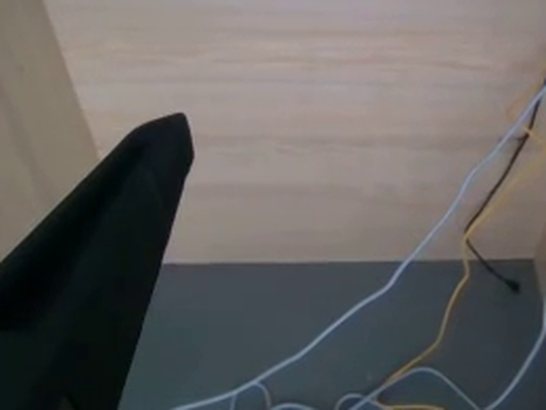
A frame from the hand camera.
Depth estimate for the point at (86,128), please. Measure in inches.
42.2 inches
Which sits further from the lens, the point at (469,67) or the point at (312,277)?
the point at (312,277)
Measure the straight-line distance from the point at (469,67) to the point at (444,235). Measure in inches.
14.8 inches
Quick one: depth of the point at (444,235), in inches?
48.0 inches
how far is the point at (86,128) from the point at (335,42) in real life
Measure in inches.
15.5 inches
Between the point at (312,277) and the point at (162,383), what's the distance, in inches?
12.1 inches
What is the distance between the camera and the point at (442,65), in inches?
37.2 inches
